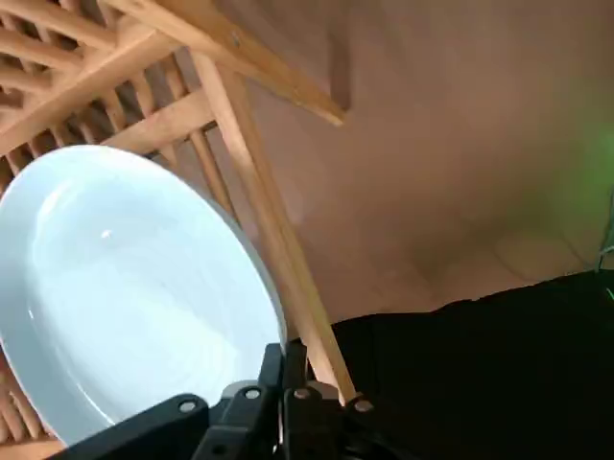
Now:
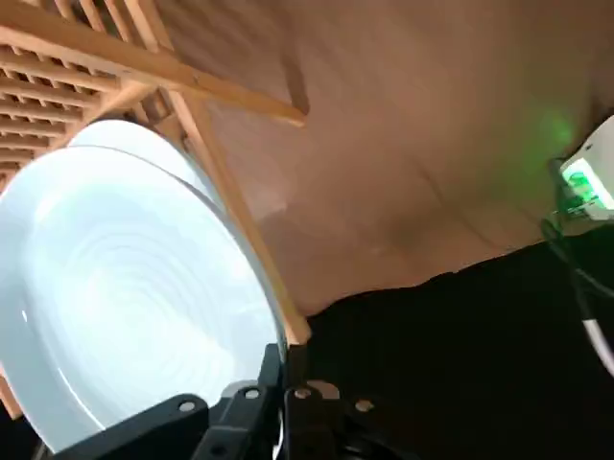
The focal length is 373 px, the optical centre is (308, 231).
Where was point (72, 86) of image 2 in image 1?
[38, 31]
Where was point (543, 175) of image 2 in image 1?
[599, 203]
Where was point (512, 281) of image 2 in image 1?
[541, 314]
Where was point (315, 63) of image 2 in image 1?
[368, 47]
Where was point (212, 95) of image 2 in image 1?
[254, 70]
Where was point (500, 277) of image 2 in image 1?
[527, 309]
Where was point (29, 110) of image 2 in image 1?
out of view
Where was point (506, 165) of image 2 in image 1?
[562, 188]
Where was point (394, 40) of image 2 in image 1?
[473, 26]
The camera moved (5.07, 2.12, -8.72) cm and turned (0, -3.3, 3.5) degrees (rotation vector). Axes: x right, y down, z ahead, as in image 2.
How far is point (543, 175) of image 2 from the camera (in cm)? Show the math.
Same point in image 1: (599, 203)
Lens distortion: small
Corrected for the turn = (599, 203) rotated by (0, 3.3, -3.5) degrees = (633, 182)
Parallax in x = 633 - 543 = 90 px
Pixels from centre = 633 - 308 = 325 px
Depth = (focal length * move right - pixels from centre * move ahead) / parallax = (373 * 5.07 - 325 * (-8.72)) / 90 = (1891.11 - (-2834)) / 90 = 4725.11 / 90 = 52.5 cm
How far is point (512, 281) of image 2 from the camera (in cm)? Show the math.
Same point in image 1: (541, 314)
Lens distortion: small
Corrected for the turn = (541, 314) rotated by (0, 3.3, -3.5) degrees = (577, 302)
Parallax in x = 577 - 512 = 65 px
Pixels from centre = 577 - 308 = 269 px
Depth = (focal length * move right - pixels from centre * move ahead) / parallax = (373 * 5.07 - 269 * (-8.72)) / 65 = (1891.11 - (-2345.68)) / 65 = 4236.79 / 65 = 65.2 cm
